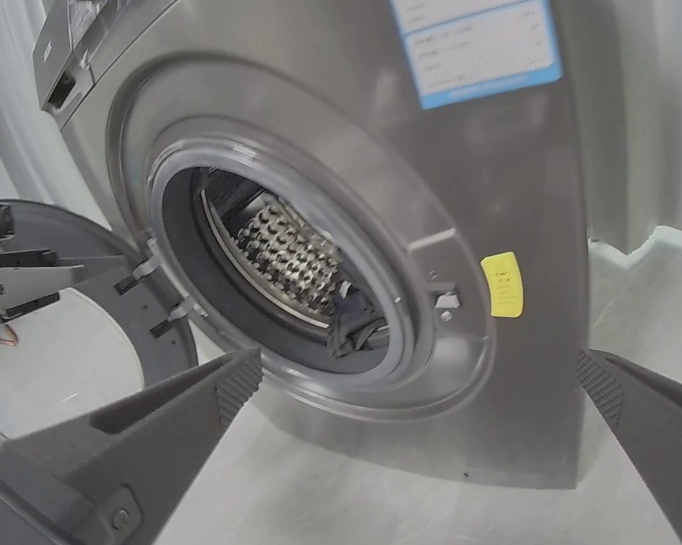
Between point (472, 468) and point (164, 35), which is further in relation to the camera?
point (472, 468)

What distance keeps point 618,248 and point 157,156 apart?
3.092 ft

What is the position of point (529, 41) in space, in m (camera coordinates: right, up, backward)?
(0.076, 0.094, -0.104)

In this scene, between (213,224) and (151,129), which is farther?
(213,224)

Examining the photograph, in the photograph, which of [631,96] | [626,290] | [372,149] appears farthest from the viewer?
[626,290]

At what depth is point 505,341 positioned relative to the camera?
0.24 m

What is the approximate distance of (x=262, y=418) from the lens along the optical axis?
0.85 m

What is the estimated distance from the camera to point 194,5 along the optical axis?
6.51 inches

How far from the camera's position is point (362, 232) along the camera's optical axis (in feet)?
0.79

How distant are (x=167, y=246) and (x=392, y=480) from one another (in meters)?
0.55

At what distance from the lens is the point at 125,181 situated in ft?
1.26

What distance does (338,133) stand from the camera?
0.19 m

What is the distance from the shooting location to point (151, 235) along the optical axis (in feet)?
1.44

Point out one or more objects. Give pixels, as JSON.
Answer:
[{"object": "open door", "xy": [45, 333]}]

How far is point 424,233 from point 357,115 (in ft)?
0.28

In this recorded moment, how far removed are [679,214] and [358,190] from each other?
2.949 ft

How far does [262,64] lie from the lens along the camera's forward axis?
0.18 metres

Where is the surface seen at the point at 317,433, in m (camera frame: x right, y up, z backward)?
(-0.051, -0.308, -0.651)
